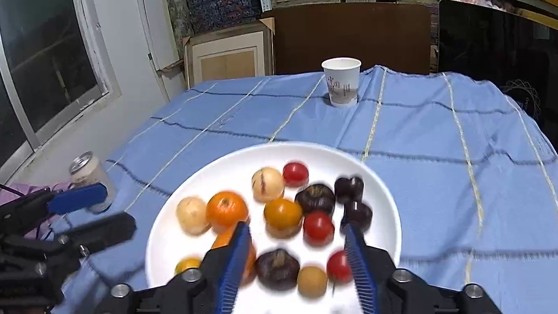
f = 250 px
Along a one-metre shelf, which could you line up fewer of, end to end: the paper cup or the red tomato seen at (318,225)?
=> the paper cup
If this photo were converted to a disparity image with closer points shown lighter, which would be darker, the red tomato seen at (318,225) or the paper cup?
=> the paper cup
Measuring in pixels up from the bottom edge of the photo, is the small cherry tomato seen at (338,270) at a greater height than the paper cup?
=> no
